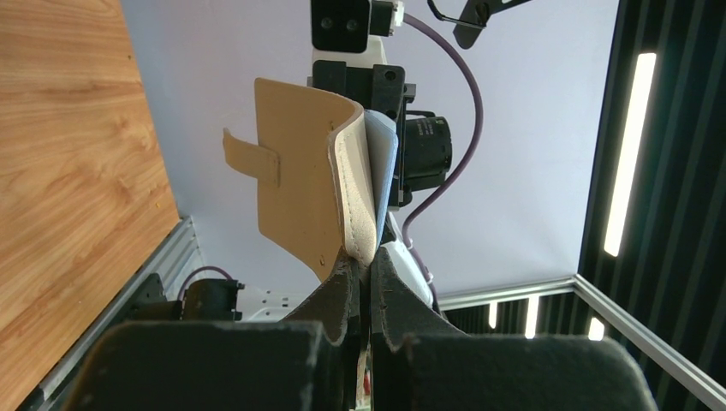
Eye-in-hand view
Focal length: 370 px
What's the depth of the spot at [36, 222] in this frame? 37.0 centimeters
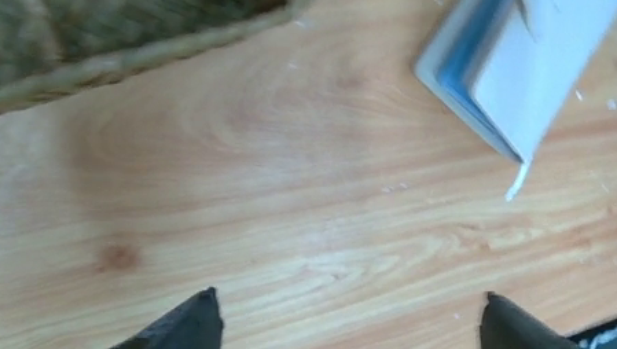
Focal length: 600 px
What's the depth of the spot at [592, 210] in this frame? 34.1 centimeters
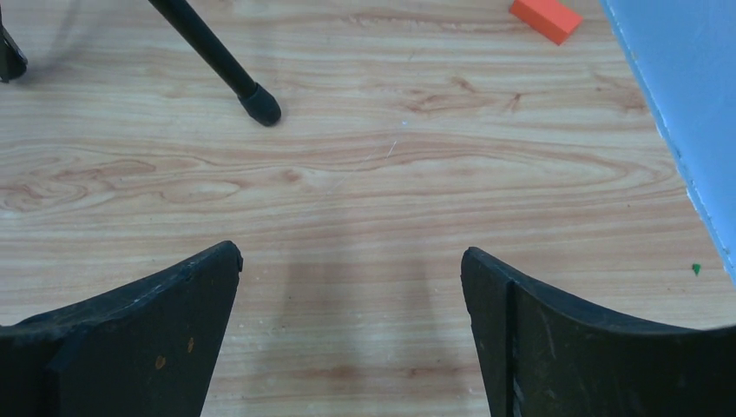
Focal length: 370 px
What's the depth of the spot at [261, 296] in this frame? 19.4 centimeters
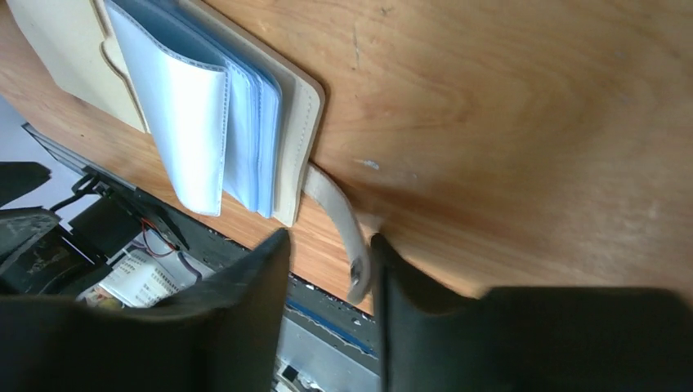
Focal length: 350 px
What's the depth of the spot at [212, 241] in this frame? 34.6 centimeters
